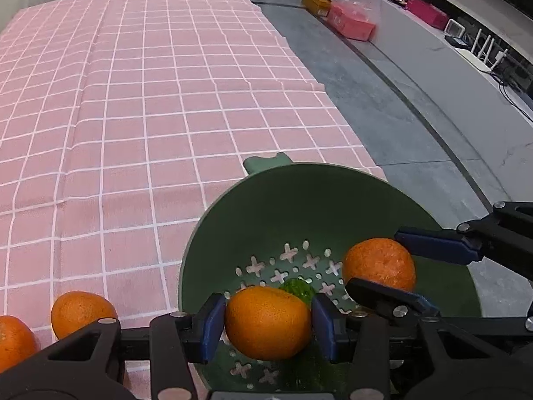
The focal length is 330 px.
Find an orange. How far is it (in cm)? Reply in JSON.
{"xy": [266, 321], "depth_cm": 13.1}
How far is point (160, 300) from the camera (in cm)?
22.8
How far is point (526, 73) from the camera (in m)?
1.063
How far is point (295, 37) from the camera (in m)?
1.557
